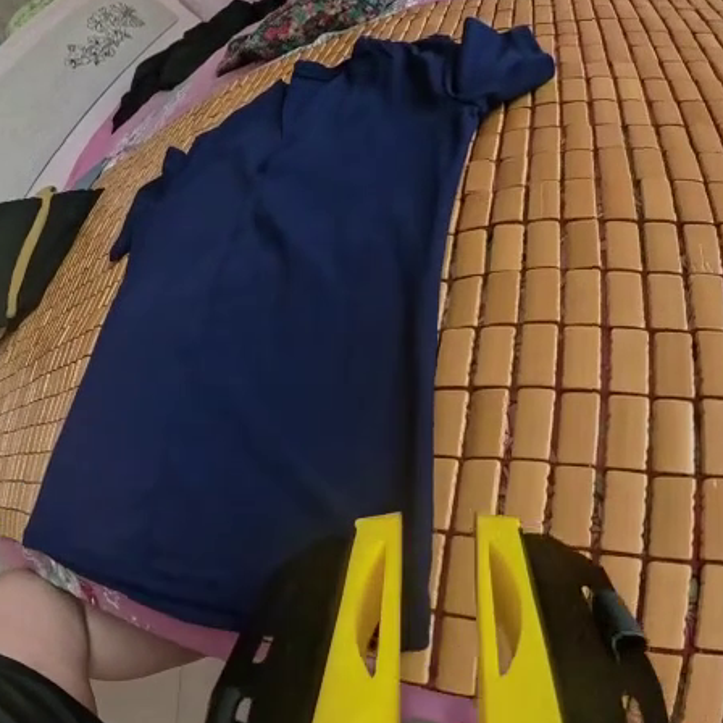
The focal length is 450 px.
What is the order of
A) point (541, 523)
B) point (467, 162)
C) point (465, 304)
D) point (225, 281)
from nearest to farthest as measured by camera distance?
point (541, 523) → point (465, 304) → point (467, 162) → point (225, 281)

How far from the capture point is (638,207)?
271 mm

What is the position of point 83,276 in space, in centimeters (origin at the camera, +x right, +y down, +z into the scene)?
(-49.0, -18.0, 76.0)

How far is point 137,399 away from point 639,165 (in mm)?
471

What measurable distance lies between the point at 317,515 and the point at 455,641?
115 millimetres

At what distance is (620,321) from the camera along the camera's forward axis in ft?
0.777

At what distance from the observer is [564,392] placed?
233 millimetres

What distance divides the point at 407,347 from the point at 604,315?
0.121m

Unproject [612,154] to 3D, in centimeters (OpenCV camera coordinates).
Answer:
(17.5, -16.8, 30.4)

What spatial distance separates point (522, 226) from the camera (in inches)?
11.86

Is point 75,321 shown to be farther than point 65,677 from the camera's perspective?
Yes

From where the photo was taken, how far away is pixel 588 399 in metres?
0.223

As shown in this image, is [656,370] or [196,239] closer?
[656,370]

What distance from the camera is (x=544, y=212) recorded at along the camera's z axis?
29.8 centimetres

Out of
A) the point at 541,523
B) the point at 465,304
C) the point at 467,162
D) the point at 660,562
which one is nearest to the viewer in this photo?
the point at 660,562

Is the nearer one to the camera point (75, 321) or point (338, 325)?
point (338, 325)

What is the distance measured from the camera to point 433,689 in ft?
0.622

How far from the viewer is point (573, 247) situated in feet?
0.902

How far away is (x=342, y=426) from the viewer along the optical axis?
0.291 m

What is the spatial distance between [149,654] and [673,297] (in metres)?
0.752

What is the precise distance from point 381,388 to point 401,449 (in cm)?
4.5

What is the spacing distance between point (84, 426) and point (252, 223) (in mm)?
280

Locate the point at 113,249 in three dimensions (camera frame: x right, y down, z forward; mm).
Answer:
(-382, -195, 679)
